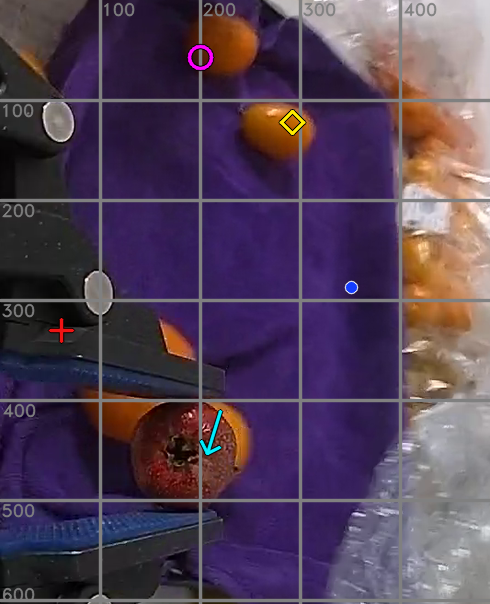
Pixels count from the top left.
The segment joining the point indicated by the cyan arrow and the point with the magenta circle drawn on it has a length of 9.7in.
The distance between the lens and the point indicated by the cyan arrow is 4.6in.
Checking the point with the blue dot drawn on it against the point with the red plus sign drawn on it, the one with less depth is the point with the red plus sign drawn on it.
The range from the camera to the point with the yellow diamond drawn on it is 12.1in.
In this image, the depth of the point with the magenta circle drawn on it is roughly 11.6in.
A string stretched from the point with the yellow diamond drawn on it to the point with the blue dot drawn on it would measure 4.0in.
